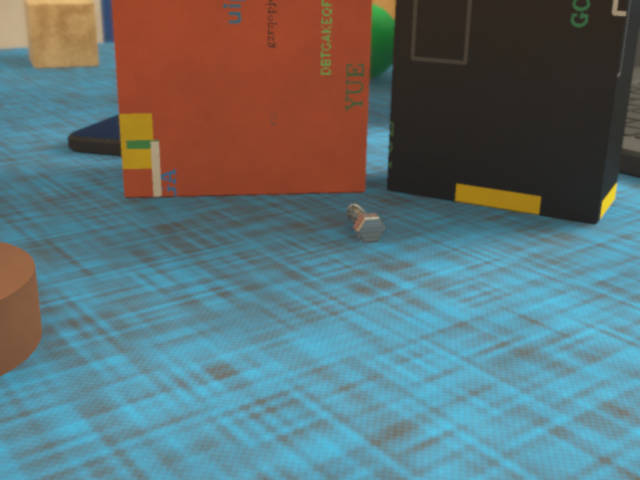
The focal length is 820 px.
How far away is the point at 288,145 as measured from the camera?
1.103 feet

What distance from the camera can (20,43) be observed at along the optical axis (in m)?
1.766

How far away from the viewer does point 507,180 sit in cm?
32.4

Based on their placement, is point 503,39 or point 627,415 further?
point 503,39

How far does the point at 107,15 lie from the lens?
9.928 feet

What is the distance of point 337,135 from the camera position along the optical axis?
33.8 cm

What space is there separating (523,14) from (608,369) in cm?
15.0

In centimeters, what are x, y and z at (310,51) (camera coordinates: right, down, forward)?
(-0.4, -7.4, 32.5)

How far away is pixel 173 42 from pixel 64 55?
0.386 meters

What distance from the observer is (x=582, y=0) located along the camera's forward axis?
0.957ft

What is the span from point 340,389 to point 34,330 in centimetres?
8.0

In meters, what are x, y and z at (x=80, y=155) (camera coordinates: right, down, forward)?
(-0.116, -0.041, 0.400)

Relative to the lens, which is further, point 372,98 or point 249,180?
point 372,98

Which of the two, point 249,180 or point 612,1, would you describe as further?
point 249,180

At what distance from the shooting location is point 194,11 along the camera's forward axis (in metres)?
0.313

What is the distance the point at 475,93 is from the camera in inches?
12.60

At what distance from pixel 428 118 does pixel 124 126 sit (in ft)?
0.398

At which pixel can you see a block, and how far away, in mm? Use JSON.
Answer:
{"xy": [61, 33], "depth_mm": 658}
